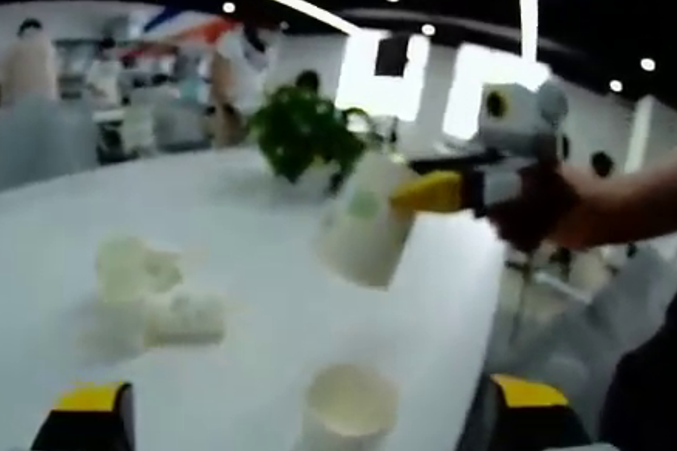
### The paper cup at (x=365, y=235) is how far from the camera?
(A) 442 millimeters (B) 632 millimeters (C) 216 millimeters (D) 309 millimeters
C

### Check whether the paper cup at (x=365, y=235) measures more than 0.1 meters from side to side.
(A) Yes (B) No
B

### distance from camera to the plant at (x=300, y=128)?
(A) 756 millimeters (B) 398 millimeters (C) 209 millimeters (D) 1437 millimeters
A

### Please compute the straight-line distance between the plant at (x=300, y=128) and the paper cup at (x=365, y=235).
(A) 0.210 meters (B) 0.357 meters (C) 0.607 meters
C

